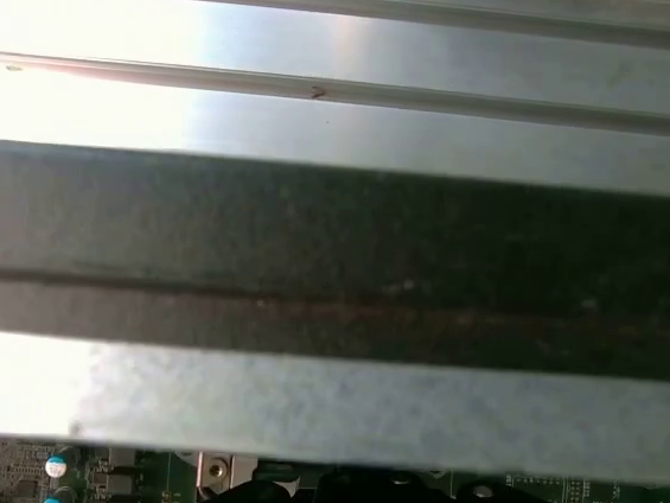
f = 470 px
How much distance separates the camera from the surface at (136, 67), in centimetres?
approximately 20.9cm
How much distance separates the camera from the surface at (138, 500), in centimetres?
approximately 17.1cm
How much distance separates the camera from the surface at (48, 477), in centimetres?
approximately 17.1cm
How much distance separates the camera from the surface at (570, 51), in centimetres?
approximately 21.4cm
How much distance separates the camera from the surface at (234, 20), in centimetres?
approximately 21.0cm
